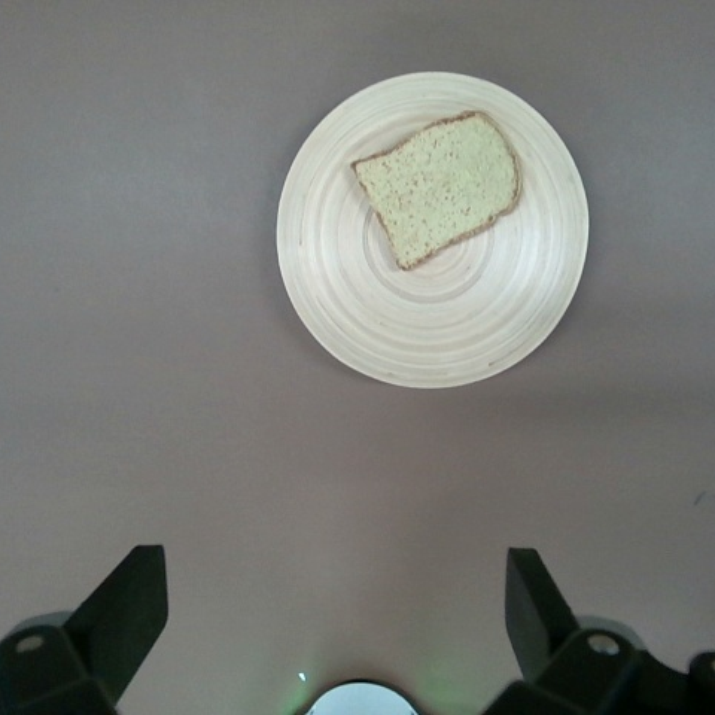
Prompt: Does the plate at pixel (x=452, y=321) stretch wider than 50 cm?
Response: no

